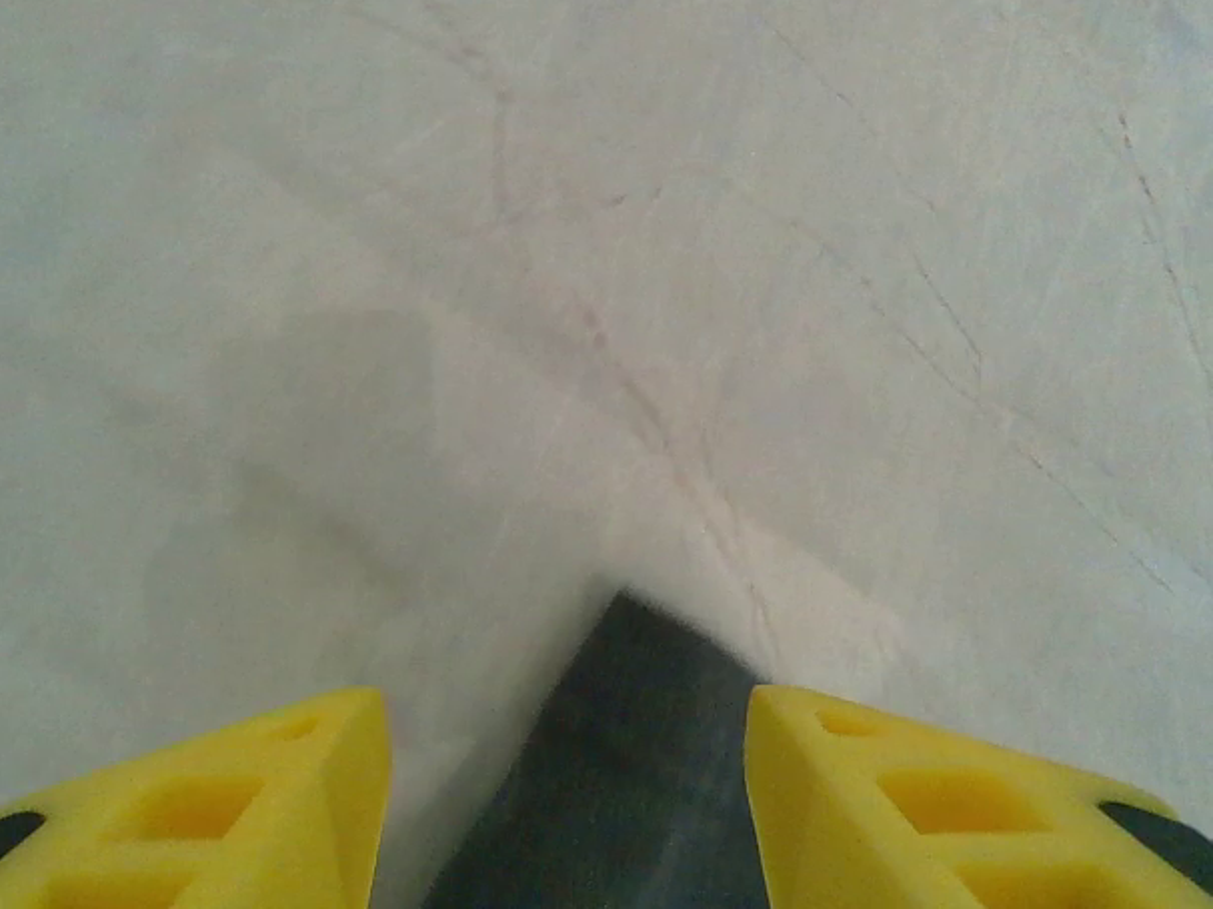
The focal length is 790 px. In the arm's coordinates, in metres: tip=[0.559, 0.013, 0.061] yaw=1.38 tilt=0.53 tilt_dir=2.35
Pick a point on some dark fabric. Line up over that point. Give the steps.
Dark fabric: pixel (619, 807)
Where the gripper would land: (501, 652)
Gap right in the picture ~ 0.016 m
Gap up in the picture ~ -0.023 m
Picture right, in the arm's axes = (cos(yaw), sin(yaw)) = (cos(1.38), sin(1.38)) = (0.190, 0.982)
Picture up, in the arm's axes = (-sin(yaw), cos(yaw)) = (-0.982, 0.190)
Move = gap right * picture right + gap up * picture up = 0.016 * (0.190, 0.982) + (-0.023) * (-0.982, 0.190) = (0.026, 0.011) m
Target = tip + move = (0.559, 0.013) + (0.026, 0.011) = (0.585, 0.024) m
Distance to move = sqrt(0.026**2 + 0.011**2) = 0.028 m
Lined up before the move (within 0.02 m)? 0.028 >= 0.02, so no
